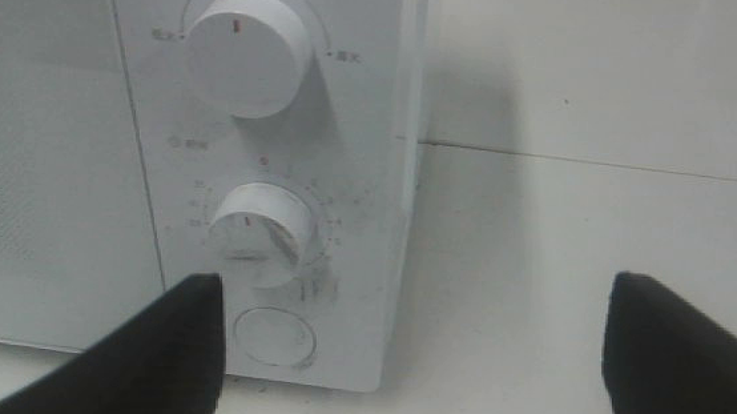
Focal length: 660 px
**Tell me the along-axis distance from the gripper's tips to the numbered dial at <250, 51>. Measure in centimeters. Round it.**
10 cm

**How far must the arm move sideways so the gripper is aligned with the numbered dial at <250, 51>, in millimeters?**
left by 48 mm

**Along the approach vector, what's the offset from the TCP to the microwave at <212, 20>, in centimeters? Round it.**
10 cm

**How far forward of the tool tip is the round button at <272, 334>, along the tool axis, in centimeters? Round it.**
14 cm

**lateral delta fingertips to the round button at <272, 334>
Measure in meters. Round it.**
left by 0.06 m

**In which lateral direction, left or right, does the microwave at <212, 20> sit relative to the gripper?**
left

